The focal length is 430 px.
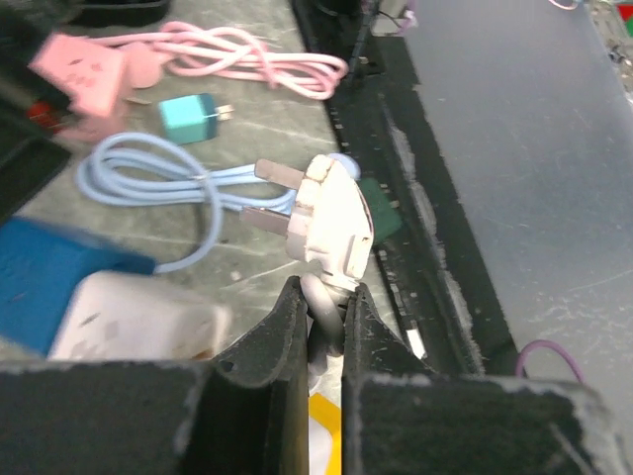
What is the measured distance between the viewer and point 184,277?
37.2 centimetres

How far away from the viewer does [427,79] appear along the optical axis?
1.661 feet

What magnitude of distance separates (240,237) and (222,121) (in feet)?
0.381

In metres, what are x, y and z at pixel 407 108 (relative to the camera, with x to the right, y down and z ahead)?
(0.106, -0.148, 0.484)

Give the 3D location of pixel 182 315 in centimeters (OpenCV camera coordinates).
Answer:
(-6.4, 3.7, 21.0)

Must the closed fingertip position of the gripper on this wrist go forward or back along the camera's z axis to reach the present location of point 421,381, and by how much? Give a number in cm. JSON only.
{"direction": "back", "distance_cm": 11.6}

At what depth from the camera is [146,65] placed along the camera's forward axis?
39.4 cm

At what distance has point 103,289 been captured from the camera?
0.212 meters

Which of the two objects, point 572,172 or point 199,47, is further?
point 572,172

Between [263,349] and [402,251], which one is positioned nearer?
[263,349]

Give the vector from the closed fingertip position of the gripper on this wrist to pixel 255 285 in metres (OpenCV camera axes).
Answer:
(-0.060, 0.024, 0.238)

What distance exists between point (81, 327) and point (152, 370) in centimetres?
19.9

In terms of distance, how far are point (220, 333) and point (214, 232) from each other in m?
0.147

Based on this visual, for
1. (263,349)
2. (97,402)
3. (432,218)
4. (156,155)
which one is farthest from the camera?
(432,218)

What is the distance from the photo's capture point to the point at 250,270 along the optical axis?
38.9cm

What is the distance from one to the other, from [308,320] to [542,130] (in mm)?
559

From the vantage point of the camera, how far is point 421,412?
0.032 m

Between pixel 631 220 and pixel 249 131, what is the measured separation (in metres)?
0.523

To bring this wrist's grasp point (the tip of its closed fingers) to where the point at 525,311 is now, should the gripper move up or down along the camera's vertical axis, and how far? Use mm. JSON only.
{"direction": "down", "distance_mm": 64}

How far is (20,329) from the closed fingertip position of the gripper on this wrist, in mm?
166

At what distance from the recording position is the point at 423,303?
0.428 metres

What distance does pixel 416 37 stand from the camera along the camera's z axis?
0.521 m

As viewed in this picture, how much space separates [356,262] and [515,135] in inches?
19.17

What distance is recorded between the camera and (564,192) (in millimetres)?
526

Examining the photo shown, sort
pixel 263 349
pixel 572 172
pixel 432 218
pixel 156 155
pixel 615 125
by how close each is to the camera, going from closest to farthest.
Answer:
1. pixel 263 349
2. pixel 156 155
3. pixel 432 218
4. pixel 572 172
5. pixel 615 125

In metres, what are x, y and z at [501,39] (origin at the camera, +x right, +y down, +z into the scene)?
(0.257, -0.275, 0.570)
